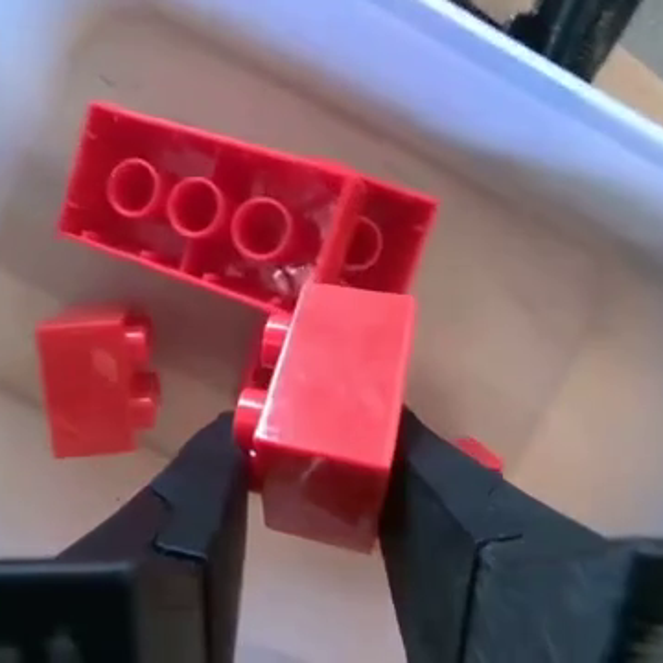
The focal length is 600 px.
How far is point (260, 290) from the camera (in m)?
0.132
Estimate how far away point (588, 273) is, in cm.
17.7
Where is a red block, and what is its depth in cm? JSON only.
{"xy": [328, 395], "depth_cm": 8.6}
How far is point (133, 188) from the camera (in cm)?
14.0
